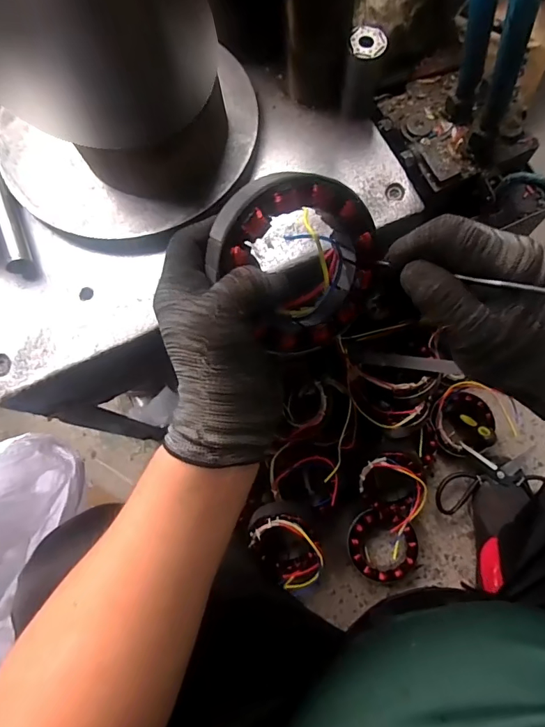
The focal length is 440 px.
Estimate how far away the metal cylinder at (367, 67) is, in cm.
44.5
